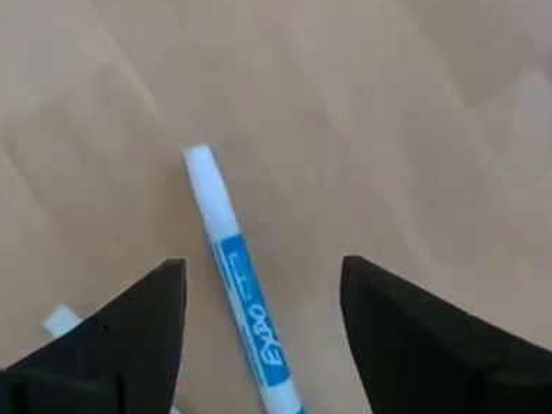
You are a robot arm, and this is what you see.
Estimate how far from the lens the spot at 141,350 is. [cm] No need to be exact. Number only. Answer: 7
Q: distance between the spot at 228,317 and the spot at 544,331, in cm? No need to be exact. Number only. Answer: 12
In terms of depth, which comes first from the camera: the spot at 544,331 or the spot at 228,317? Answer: spot at 228,317
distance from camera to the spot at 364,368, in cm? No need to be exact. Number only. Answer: 10
